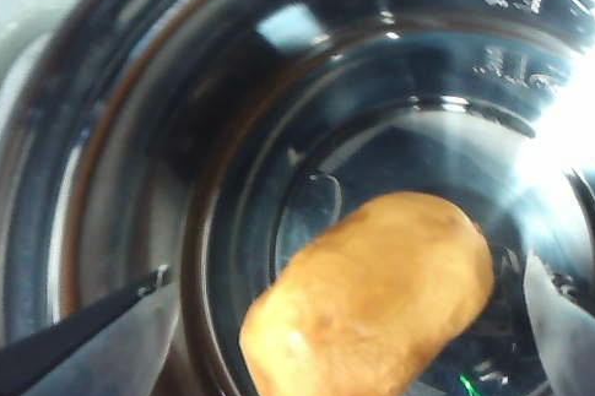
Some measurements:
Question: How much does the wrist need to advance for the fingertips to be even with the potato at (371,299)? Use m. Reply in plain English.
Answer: Estimated 0.021 m.

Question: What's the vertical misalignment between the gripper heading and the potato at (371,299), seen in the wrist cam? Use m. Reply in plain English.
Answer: Roughly 0.020 m down.

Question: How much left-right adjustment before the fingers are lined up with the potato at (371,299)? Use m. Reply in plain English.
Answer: Best guess: 0.005 m to the right.

